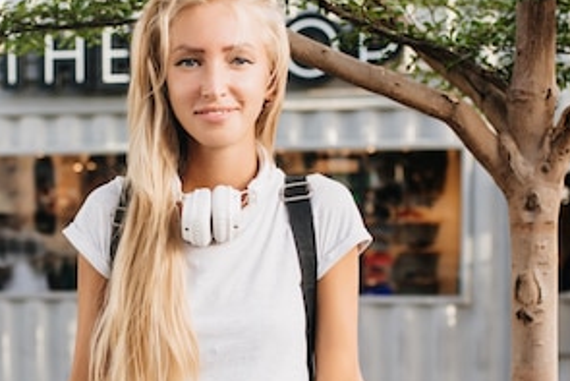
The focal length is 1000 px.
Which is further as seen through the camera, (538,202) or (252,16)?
(538,202)

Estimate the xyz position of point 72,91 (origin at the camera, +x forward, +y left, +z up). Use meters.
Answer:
(7.30, 1.56, 0.73)

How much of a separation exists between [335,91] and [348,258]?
18.0 feet

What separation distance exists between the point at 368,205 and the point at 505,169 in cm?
444

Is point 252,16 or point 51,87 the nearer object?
point 252,16

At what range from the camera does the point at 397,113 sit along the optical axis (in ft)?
23.6

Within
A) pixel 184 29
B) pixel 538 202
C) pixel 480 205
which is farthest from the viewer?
pixel 480 205

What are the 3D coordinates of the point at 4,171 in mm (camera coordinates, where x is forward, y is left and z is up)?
(7482, 2132, 151)

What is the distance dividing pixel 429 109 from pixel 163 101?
128cm

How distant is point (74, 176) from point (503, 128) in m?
5.06

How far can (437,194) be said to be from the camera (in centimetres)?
725

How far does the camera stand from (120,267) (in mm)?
1709

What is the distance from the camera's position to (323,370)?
1.78m

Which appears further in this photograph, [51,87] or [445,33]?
[51,87]

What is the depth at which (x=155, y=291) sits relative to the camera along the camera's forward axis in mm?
1666

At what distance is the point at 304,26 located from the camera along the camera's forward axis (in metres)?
6.82

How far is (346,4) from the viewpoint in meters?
2.93

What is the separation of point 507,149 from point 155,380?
1.51 meters

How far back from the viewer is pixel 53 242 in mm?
7485

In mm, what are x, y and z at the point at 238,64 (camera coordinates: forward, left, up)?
(1766, 82, 220)

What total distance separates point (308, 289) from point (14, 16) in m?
1.91

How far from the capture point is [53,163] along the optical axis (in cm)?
745

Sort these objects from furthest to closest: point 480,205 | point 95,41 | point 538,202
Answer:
point 480,205 → point 95,41 → point 538,202
